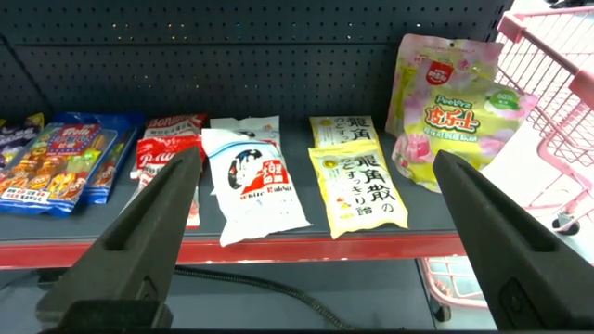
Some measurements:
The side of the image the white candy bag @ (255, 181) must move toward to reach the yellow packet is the right.
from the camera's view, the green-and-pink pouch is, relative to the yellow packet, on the right.
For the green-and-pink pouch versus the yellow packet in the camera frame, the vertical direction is up.
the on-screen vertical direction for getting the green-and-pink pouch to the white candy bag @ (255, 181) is down
